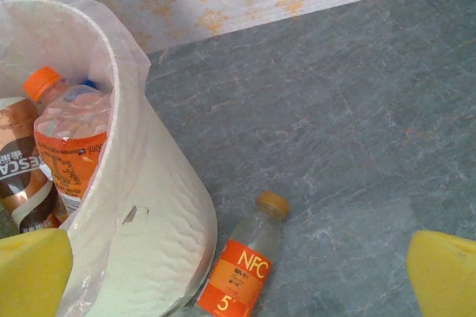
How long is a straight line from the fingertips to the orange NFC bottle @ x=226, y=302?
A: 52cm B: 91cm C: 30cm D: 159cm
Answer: C
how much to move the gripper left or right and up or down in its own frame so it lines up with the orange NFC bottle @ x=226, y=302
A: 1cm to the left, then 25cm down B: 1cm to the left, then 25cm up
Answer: A
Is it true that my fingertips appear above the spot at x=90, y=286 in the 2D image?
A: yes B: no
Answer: A
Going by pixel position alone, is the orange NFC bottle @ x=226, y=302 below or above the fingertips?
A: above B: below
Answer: B
